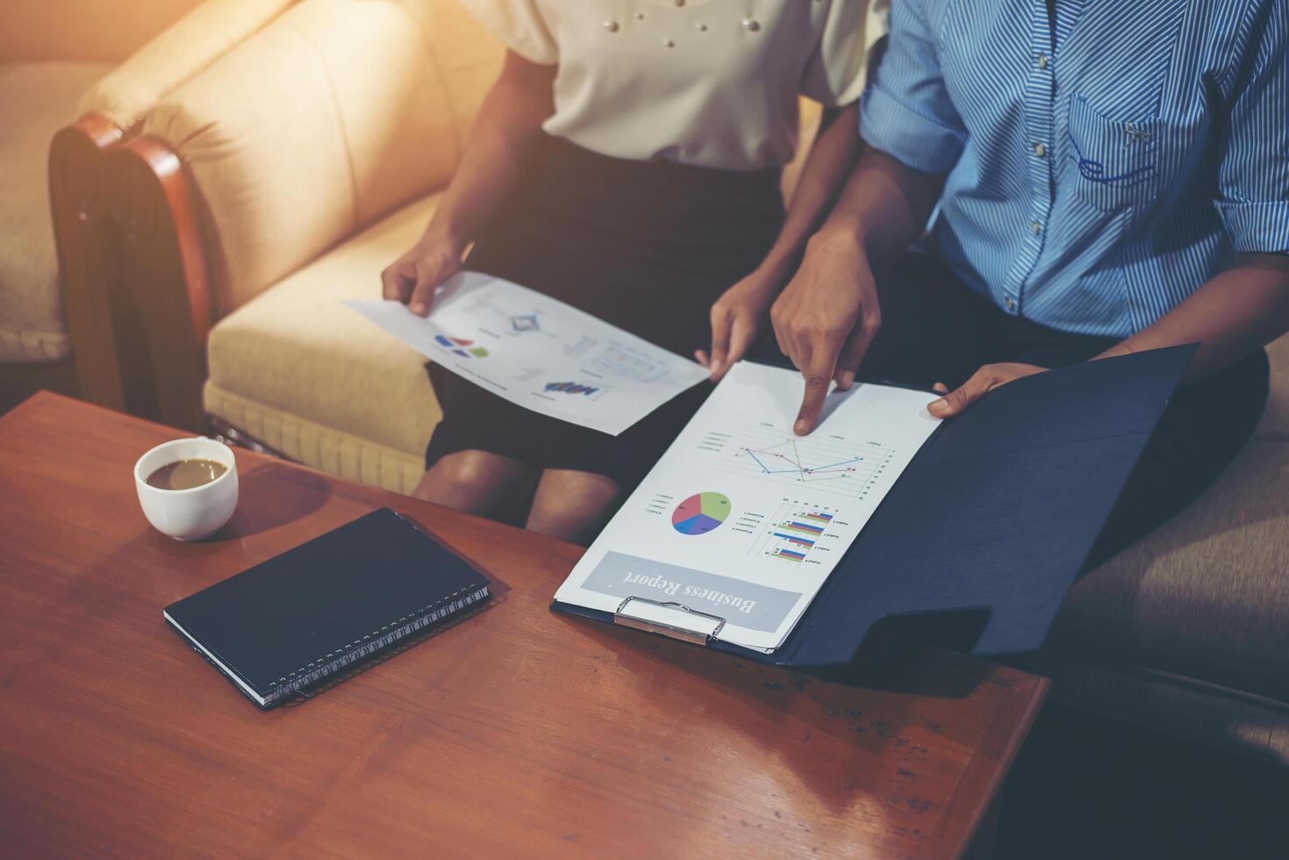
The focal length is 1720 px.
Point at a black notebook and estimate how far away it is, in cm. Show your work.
Position in the image: (325, 606)
Edges: (194, 648), (461, 560)
Apparent size = √((461 - 194)² + (648 - 560)²) = 281 px
Real size ≈ 19.1 cm
Depth = focal length × real size / apparent size = 1720 × 19.1 / 281 = 116.9 cm
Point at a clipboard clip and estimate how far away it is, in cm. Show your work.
Position in the image: (667, 627)
Edges: (615, 612), (719, 631)
Apparent size = √((719 - 615)² + (631 - 612)²) = 106 px
Real size ≈ 7.0 cm
Depth = focal length × real size / apparent size = 1720 × 7.0 / 106 = 113.6 cm
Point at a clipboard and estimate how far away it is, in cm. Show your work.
Position in the image: (975, 519)
Edges: (568, 612), (1196, 345)
Apparent size = √((1196 - 568)² + (612 - 345)²) = 682 px
Real size ≈ 44.7 cm
Depth = focal length × real size / apparent size = 1720 × 44.7 / 682 = 112.7 cm
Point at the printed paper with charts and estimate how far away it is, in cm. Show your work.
Position in the image: (752, 508)
Edges: (597, 609), (927, 392)
Apparent size = √((927 - 597)² + (609 - 392)²) = 395 px
Real size ≈ 27.8 cm
Depth = focal length × real size / apparent size = 1720 × 27.8 / 395 = 121.1 cm
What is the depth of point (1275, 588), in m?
1.343
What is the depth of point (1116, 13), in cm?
129.3
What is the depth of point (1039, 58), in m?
1.332
